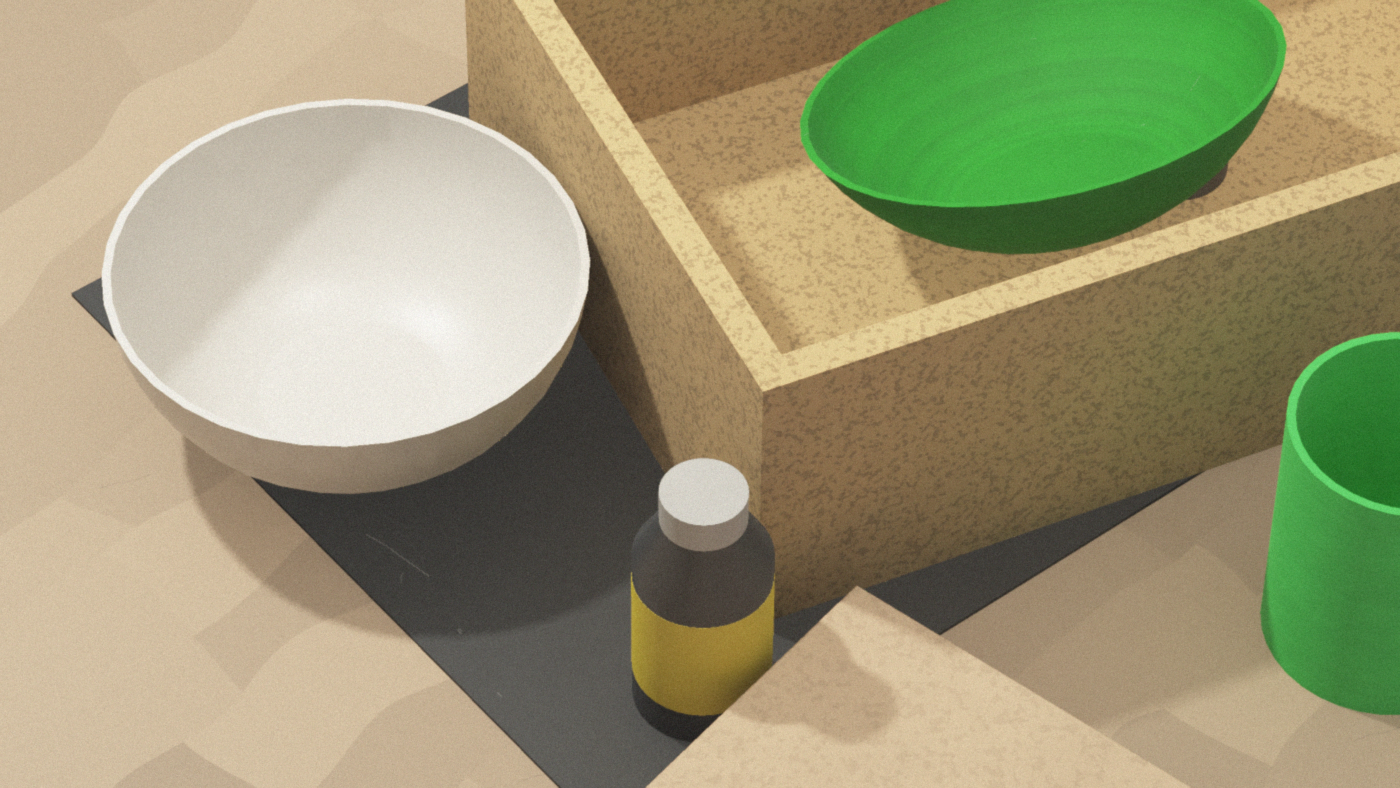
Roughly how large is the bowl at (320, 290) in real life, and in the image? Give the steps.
True span ≈ 17.3 cm
Edges: (105, 254), (575, 333)
Apparent span = √((575 − 105)² + (333 − 254)²) = 477 px
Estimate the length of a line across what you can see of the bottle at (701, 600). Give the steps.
True span ≈ 4.8 cm
Edges: (631, 600), (773, 600)
Apparent span = 773 − 631 = 142 px
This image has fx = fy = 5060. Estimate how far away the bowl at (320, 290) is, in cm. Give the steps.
Distance = focal length × true span / apparent span = 5060 × 17.3 / 477 = 183.5 cm
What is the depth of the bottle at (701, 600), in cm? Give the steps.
Distance = focal length × true span / apparent span = 5060 × 4.8 / 142 = 171.0 cm
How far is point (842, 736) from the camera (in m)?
1.701
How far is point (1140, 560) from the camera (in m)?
1.802
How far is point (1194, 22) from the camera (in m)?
1.904
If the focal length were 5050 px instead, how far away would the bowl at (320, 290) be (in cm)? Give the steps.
Distance = focal length × true span / apparent span = 5050 × 17.3 / 477 = 183.2 cm
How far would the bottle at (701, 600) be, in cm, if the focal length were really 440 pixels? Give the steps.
Distance = focal length × true span / apparent span = 440 × 4.8 / 142 = 14.9 cm
